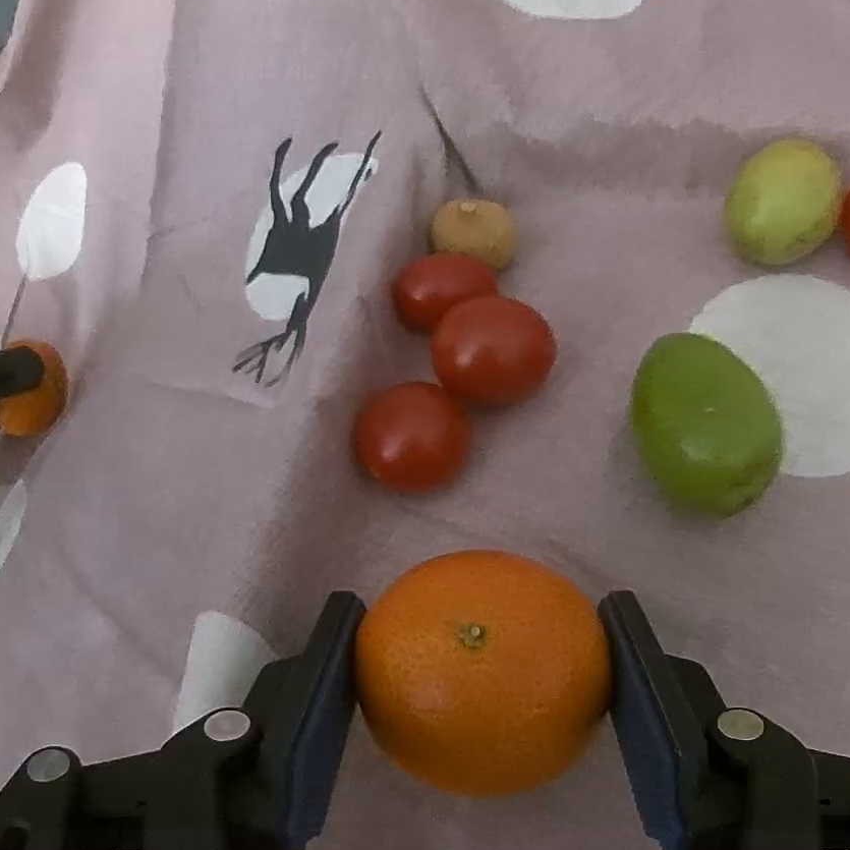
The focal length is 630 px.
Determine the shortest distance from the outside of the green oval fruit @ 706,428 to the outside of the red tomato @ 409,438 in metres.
0.040
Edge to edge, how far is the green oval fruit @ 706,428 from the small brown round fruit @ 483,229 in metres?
0.069
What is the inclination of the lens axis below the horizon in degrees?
53
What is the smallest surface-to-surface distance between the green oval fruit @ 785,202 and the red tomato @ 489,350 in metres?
0.063
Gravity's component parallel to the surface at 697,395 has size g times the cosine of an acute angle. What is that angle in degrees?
81
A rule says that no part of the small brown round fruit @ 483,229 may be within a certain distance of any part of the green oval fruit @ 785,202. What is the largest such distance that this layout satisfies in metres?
0.065
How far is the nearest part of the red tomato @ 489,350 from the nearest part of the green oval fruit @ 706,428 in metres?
0.026
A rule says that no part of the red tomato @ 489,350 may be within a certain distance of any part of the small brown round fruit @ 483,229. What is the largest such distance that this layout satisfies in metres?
0.031
